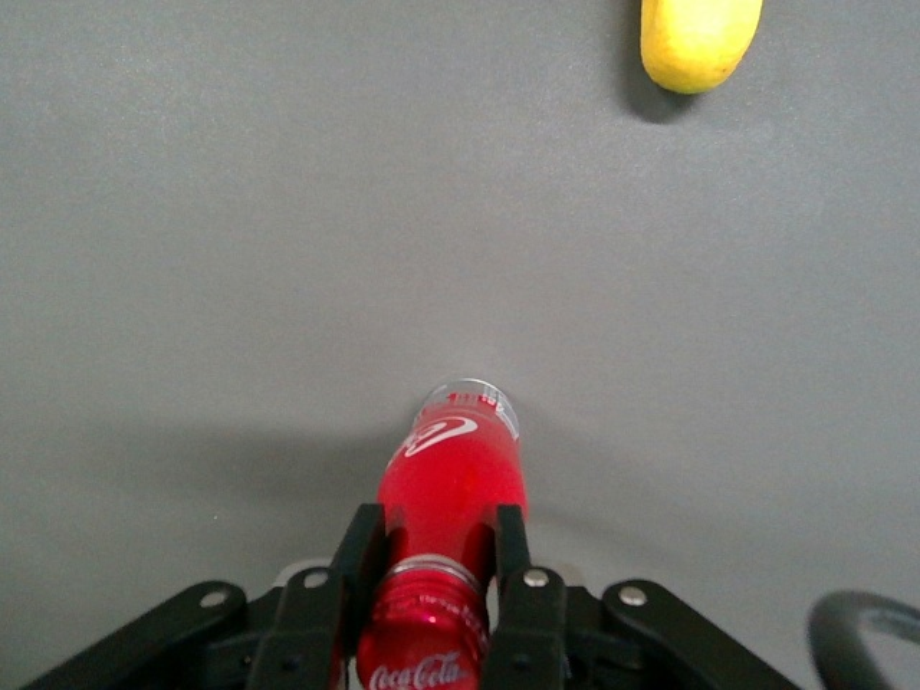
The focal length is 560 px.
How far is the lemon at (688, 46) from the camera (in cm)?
22.5
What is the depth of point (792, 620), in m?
0.306
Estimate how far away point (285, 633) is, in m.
0.091
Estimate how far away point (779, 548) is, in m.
0.301
